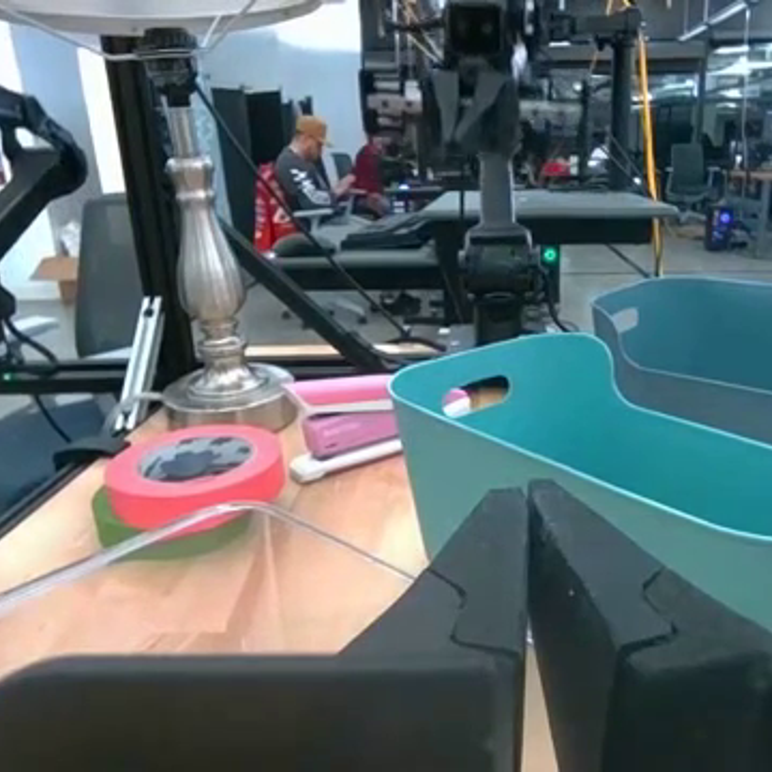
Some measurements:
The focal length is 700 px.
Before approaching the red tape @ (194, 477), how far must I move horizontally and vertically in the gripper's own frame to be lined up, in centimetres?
18.9 left, 16.1 down
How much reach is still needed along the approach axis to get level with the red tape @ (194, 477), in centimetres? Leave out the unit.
31.7
